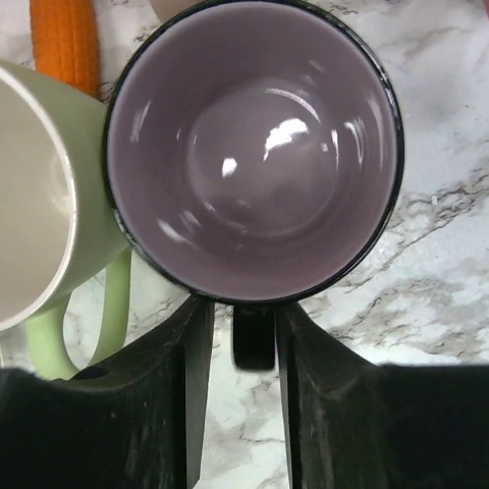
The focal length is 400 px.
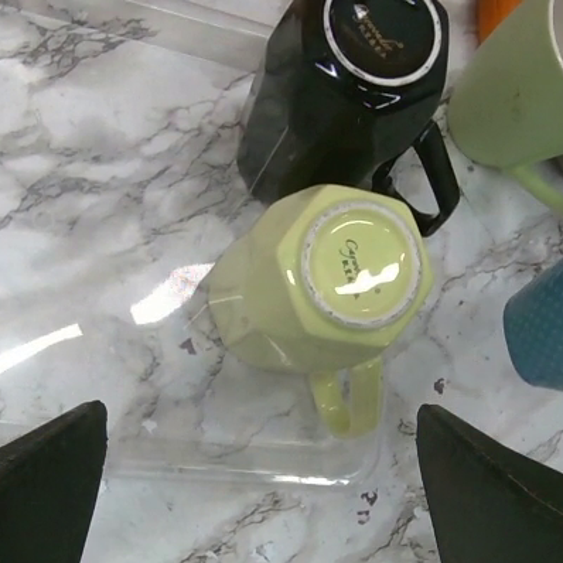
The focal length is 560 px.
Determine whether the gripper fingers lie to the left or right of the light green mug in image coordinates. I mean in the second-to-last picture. right
